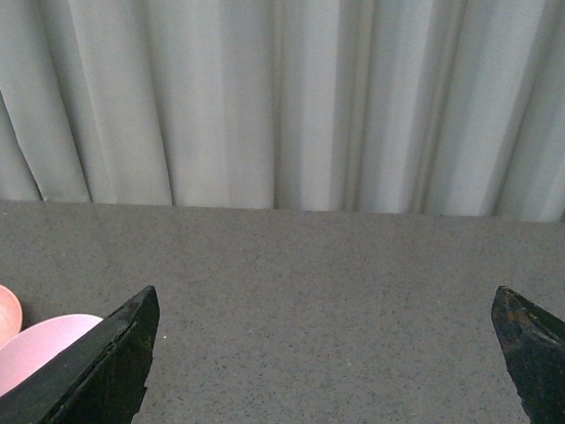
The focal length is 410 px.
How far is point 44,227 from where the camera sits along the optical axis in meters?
0.631

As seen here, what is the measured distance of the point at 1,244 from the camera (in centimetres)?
59.8

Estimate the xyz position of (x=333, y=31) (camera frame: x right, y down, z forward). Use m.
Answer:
(0.067, -0.240, 0.534)

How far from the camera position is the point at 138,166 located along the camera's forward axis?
2.116 ft

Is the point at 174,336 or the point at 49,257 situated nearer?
the point at 174,336

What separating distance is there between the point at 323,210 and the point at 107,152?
0.357m

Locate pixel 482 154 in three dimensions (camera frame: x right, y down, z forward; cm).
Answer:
(31.2, -9.0, 63.0)

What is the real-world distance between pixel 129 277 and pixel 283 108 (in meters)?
0.330

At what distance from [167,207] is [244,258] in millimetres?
190

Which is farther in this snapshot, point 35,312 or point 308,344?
point 35,312

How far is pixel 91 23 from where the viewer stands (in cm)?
51.9

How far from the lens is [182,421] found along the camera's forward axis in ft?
1.232

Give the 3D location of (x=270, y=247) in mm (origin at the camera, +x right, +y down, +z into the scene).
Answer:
(-17, 51, 589)

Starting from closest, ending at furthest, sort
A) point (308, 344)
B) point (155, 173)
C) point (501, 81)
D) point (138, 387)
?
1. point (138, 387)
2. point (308, 344)
3. point (501, 81)
4. point (155, 173)

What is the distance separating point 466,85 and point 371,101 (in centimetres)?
14.1

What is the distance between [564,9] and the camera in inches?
21.31

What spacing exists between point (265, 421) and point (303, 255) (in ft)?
0.800

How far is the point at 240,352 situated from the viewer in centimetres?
43.8

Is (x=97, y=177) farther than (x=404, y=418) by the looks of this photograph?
Yes

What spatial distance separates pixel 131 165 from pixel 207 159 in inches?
4.72

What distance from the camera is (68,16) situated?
540mm

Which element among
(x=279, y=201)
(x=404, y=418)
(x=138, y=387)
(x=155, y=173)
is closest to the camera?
(x=138, y=387)

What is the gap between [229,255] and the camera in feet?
1.888
